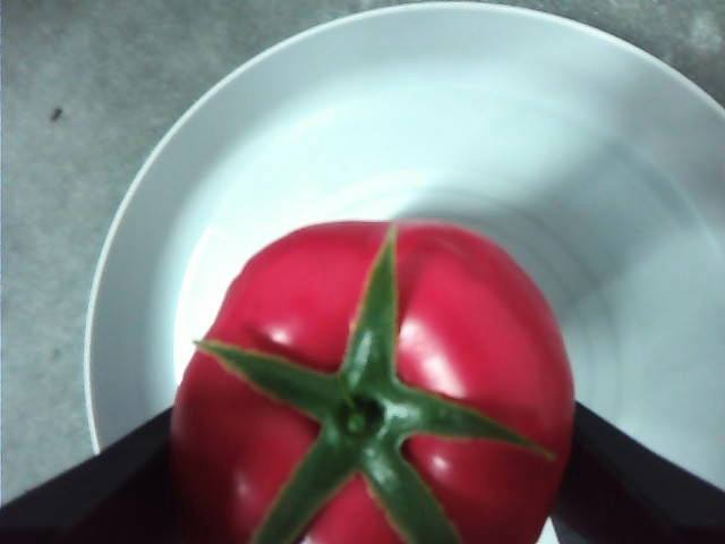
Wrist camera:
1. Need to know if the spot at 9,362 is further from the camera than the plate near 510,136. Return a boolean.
true
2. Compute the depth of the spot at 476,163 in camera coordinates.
0.136 metres
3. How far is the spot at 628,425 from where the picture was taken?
0.131 metres
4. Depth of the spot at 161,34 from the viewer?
0.155 metres
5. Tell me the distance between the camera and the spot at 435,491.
0.069 metres
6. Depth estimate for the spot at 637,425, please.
0.131 metres
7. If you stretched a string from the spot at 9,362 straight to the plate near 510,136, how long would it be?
0.174 metres
